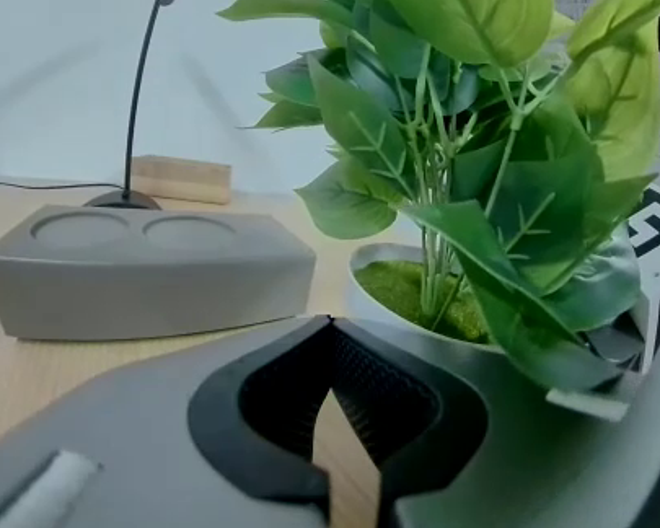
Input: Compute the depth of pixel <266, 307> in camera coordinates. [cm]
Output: 18.9
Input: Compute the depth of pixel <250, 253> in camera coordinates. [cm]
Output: 17.0
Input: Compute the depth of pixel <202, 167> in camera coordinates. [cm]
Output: 44.7
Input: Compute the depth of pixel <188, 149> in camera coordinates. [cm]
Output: 51.8
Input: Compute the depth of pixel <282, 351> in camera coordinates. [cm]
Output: 8.7
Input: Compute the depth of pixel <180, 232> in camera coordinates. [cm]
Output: 17.5
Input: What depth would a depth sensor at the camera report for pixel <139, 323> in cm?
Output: 13.9
